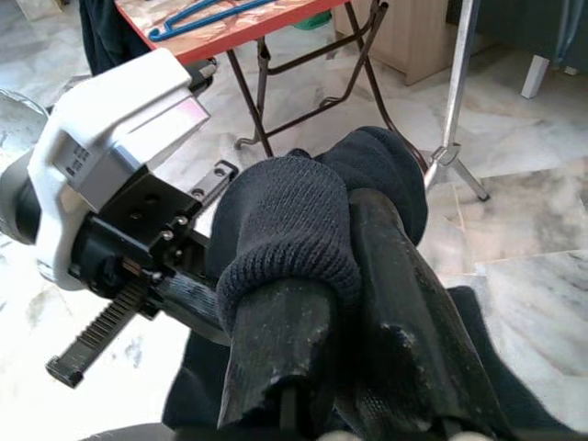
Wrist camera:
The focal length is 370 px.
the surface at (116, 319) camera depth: 0.14 metres
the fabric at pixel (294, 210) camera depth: 0.07 metres
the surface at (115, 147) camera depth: 0.10 metres
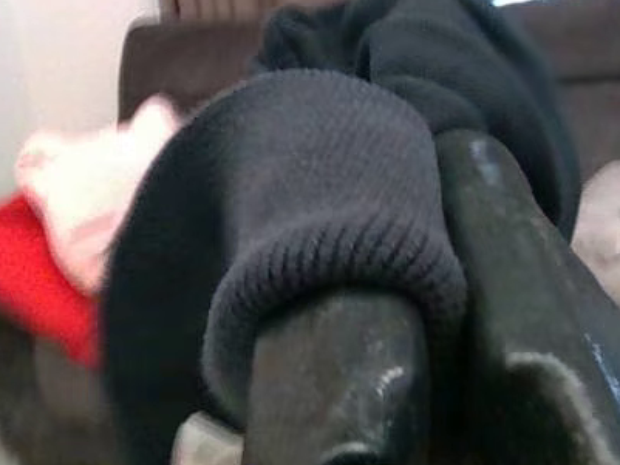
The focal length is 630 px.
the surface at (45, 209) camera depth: 0.89 metres
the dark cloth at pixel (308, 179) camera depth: 0.07 metres
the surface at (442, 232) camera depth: 0.06 metres
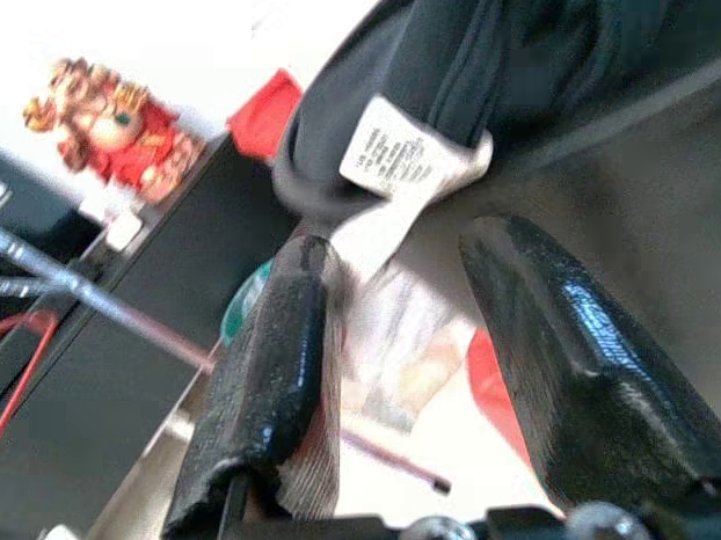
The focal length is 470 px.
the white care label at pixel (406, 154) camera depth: 0.11 metres
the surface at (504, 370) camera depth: 0.09 metres
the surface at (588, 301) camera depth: 0.06 metres
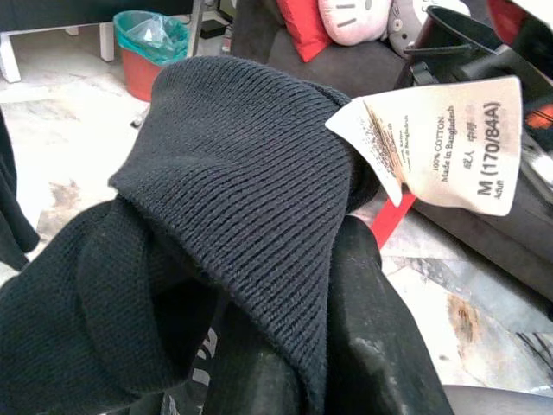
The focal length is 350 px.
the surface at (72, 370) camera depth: 0.08 metres
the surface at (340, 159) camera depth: 0.08 metres
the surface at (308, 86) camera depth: 0.09 metres
